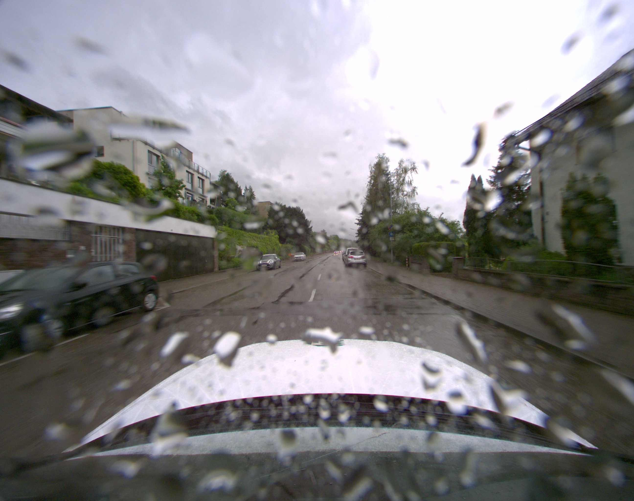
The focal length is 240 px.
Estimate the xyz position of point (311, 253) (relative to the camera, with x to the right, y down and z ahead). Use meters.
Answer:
(-3.37, 1.27, 78.30)

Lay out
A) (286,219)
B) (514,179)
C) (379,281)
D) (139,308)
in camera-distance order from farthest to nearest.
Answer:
(286,219) → (514,179) → (379,281) → (139,308)

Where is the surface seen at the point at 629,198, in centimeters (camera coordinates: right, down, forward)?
(1029, -169, 792)

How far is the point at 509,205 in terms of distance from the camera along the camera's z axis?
15.1 m

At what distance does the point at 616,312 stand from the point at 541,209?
26.7 feet

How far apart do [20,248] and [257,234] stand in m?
27.7

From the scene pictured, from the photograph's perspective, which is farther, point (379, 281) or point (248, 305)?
point (379, 281)

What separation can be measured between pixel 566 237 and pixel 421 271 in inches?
335

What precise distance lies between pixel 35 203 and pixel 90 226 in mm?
1900

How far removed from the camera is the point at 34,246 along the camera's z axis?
744cm

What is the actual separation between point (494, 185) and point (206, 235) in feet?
67.2

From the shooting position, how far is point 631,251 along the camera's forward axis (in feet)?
26.0

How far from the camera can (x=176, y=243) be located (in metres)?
14.4

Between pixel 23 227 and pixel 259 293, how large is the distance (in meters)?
7.43

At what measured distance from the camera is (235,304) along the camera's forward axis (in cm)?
680

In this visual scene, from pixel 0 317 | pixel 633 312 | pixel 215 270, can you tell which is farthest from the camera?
pixel 215 270

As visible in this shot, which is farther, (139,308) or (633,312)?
(139,308)

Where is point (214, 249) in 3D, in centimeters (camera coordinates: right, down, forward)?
(-857, 1, 1910)

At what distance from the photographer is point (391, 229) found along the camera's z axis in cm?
2288

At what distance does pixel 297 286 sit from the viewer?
10002 millimetres

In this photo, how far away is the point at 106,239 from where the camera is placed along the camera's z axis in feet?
34.7

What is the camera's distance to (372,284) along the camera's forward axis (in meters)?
10.3
